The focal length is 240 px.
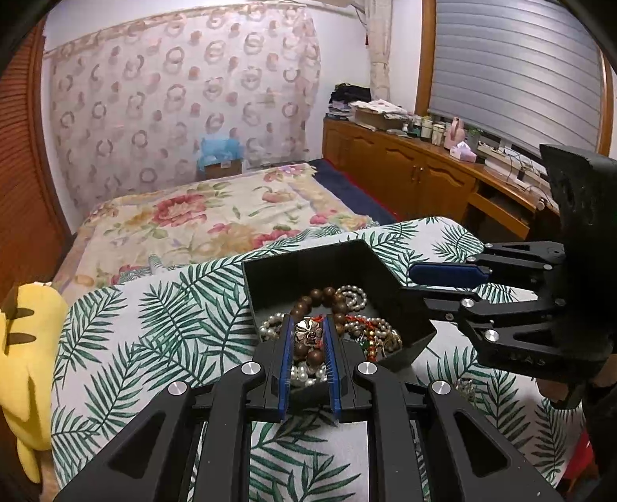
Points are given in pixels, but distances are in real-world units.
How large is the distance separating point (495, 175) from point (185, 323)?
5.077ft

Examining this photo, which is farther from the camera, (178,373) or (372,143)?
(372,143)

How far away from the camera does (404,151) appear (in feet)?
4.570

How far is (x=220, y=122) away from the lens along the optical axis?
5.478 ft

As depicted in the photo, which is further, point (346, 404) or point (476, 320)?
point (476, 320)

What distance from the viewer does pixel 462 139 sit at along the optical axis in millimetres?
1216

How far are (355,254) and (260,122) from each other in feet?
6.381

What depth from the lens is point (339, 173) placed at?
4.376ft

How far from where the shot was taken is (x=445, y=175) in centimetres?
117.7

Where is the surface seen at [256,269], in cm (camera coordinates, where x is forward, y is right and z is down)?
(21.9, -4.8, 1.7)

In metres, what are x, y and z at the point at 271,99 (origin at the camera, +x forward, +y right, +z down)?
(1.717, -0.307, -1.264)

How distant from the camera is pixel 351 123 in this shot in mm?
1787

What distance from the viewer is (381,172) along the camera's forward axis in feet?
5.313

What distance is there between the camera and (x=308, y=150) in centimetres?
212.0

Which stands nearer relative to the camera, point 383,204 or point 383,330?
point 383,330

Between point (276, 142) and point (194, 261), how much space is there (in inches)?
62.61

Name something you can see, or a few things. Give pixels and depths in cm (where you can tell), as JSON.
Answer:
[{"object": "yellow plush toy", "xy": [23, 356]}, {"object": "small flower-shaped silver ornament", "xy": [308, 333], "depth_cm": 20.0}, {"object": "black box", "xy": [309, 266], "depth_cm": 24.0}, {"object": "palm-leaf tablecloth", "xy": [153, 321], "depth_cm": 21.6}]

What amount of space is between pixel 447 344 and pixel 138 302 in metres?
0.354
